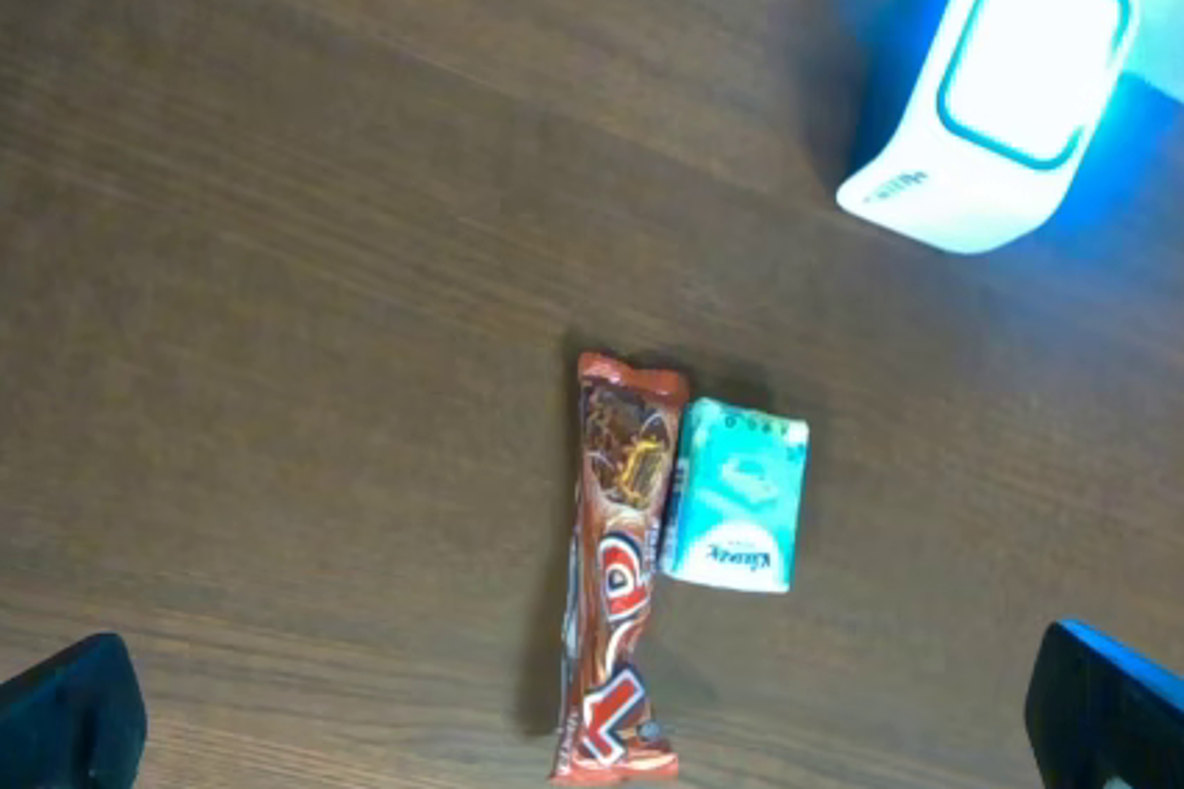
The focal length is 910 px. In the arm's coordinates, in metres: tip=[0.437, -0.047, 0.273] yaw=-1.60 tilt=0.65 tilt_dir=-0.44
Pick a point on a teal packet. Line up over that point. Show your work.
Teal packet: at (740, 465)
Spot straight below the gripper: (384, 528)
Error right in the picture ≈ 0.142 m
Error up in the picture ≈ 0.027 m
Picture right, in the arm's axes = (cos(yaw), sin(yaw)) = (cos(-1.60), sin(-1.60)) = (-0.029, -1.000)
Picture up, in the arm's axes = (-sin(yaw), cos(yaw)) = (1.000, -0.029)
Move = error right × picture right + error up × picture up = 0.142 × (-0.029, -1.000) + 0.027 × (1.000, -0.029) = (0.023, -0.143) m
Goal = tip + move = (0.437, -0.047) + (0.023, -0.143) = (0.460, -0.190) m
Distance to move = √(0.023² + (-0.143)²) = 0.145 m
Already lined up (within 0.02 m)? 0.145 ≥ 0.02, so no
